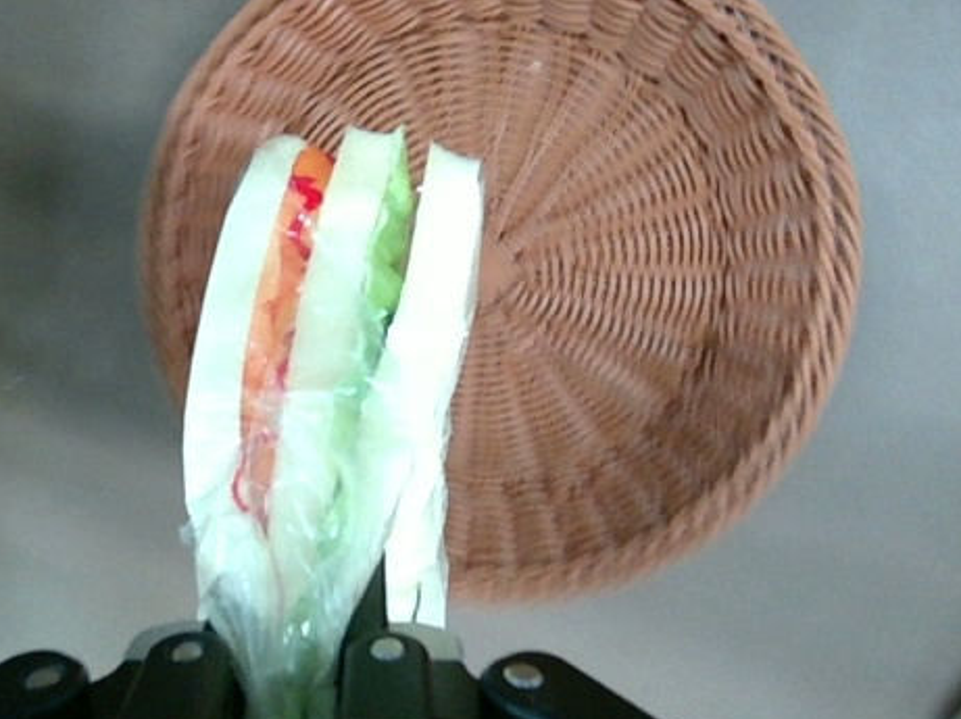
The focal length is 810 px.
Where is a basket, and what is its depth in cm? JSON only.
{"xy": [670, 284], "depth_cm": 35.9}
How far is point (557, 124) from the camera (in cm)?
35.4
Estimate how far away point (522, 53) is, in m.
0.350
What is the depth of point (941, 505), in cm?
38.0
